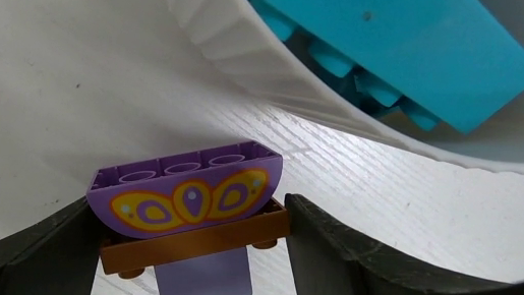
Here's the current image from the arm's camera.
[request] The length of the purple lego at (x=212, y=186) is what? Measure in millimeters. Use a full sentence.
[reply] The longest measurement of the purple lego at (x=212, y=186) is around 60 millimetres.
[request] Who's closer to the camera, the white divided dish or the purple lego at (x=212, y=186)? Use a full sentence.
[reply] The nearer to the camera, of the white divided dish and the purple lego at (x=212, y=186), is the white divided dish.
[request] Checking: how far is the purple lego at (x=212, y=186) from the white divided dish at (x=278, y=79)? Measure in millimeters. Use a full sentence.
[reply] Between the purple lego at (x=212, y=186) and the white divided dish at (x=278, y=79), the distance is 58 millimetres.
